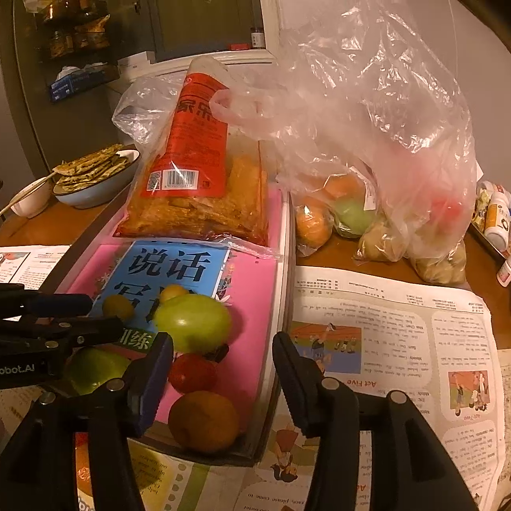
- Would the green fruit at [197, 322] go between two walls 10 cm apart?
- yes
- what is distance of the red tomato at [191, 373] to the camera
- 13.4 cm
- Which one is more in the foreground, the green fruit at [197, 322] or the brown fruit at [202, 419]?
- the brown fruit
